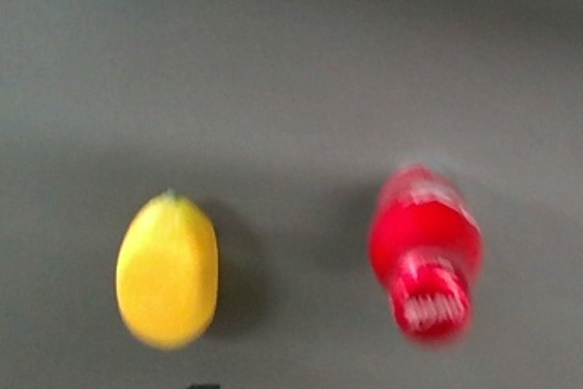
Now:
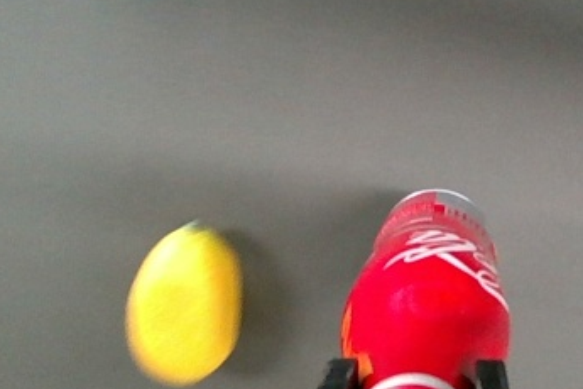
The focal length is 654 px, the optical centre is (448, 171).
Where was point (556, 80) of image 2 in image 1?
[520, 53]
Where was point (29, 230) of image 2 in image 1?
[9, 206]
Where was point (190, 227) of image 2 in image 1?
[166, 196]
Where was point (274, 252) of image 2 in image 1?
[252, 222]
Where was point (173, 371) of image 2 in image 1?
[161, 334]
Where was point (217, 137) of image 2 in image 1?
[193, 112]
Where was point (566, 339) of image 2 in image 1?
[533, 298]
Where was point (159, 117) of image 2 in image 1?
[136, 93]
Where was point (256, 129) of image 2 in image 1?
[231, 103]
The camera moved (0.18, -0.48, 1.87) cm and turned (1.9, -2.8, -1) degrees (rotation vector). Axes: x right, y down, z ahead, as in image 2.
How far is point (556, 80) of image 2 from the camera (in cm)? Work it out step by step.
Same point in image 1: (520, 53)
Lens distortion: small
With the camera's turn undone = (520, 53) rotated by (-1.9, 2.8, 1) degrees = (554, 76)
Parallax in y = 76 − 80 = -4 px, too small to triangulate
Depth ≈ 37.3 cm
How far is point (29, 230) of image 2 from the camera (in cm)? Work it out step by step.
Same point in image 1: (9, 206)
Lens distortion: too large to triangulate
Depth ≈ 36.6 cm
